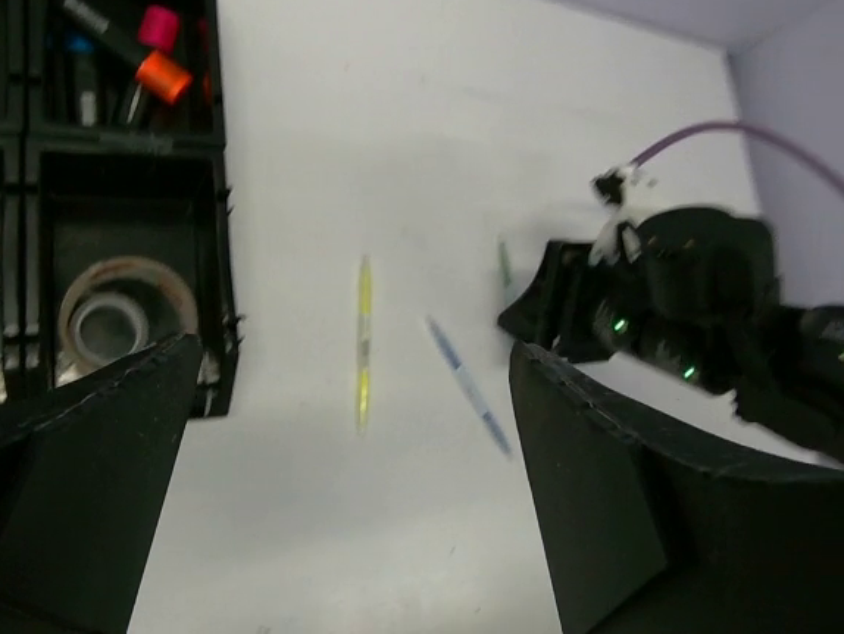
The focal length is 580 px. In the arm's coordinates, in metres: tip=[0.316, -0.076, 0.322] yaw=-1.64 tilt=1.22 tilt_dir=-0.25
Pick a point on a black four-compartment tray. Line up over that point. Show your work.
Black four-compartment tray: pixel (22, 196)
Going straight down, the gripper lands at: (179, 420)
Offset right in the image ≈ -0.112 m
Offset up in the image ≈ 0.118 m
Image right, in the arm's axes = (cos(yaw), sin(yaw)) = (cos(-1.64), sin(-1.64)) = (-0.069, -0.998)
Image up, in the arm's axes = (-sin(yaw), cos(yaw)) = (0.998, -0.069)
Move = offset right × image right + offset up × image up = -0.112 × (-0.069, -0.998) + 0.118 × (0.998, -0.069) = (0.125, 0.104) m
Target = tip + move = (0.316, -0.076) + (0.125, 0.104) = (0.441, 0.028) m
Distance to move = √(0.125² + 0.104²) = 0.163 m
Lined up already (within 0.02 m)? 0.163 ≥ 0.02, so no
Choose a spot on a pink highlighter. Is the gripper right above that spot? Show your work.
Pink highlighter: pixel (159, 30)
Going straight down, the gripper lands at: (179, 420)
Offset right in the image ≈ -0.052 m
Offset up in the image ≈ 0.297 m
Image right, in the arm's axes = (cos(yaw), sin(yaw)) = (cos(-1.64), sin(-1.64)) = (-0.069, -0.998)
Image up, in the arm's axes = (-sin(yaw), cos(yaw)) = (0.998, -0.069)
Move = offset right × image right + offset up × image up = -0.052 × (-0.069, -0.998) + 0.297 × (0.998, -0.069) = (0.300, 0.031) m
Target = tip + move = (0.316, -0.076) + (0.300, 0.031) = (0.616, -0.045) m
Distance to move = √(0.300² + 0.031²) = 0.302 m
Lined up (within 0.02 m)? 0.302 ≥ 0.02, so no
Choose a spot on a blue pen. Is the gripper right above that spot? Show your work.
Blue pen: pixel (463, 375)
Going straight down, the gripper lands at: (179, 420)
Offset right in the image ≈ 0.243 m
Offset up in the image ≈ 0.049 m
Image right, in the arm's axes = (cos(yaw), sin(yaw)) = (cos(-1.64), sin(-1.64)) = (-0.069, -0.998)
Image up, in the arm's axes = (-sin(yaw), cos(yaw)) = (0.998, -0.069)
Move = offset right × image right + offset up × image up = 0.243 × (-0.069, -0.998) + 0.049 × (0.998, -0.069) = (0.032, -0.246) m
Target = tip + move = (0.316, -0.076) + (0.032, -0.246) = (0.348, -0.322) m
Distance to move = √(0.032² + (-0.246)²) = 0.248 m
Lined up (within 0.02 m)? 0.248 ≥ 0.02, so no
